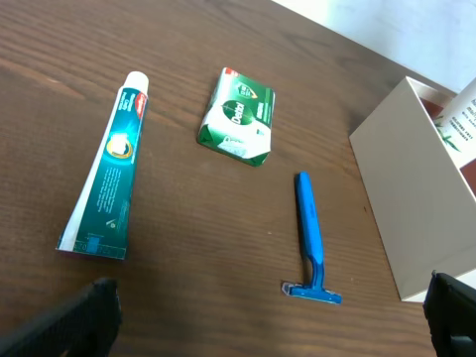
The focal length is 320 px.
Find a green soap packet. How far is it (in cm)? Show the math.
Pixel: (236, 127)
Edge pixels: (209, 104), (270, 128)
Apparent size = sqrt((270 - 209)^2 + (128 - 104)^2) = 66 px
True size: about 5.4 cm
Distance = focal length * true size / apparent size = 320 * 5.4 / 66 = 26.2 cm
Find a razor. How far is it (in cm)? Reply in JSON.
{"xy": [310, 292], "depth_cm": 21.7}
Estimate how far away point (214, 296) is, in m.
0.197
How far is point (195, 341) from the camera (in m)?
0.177
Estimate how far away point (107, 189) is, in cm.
19.0
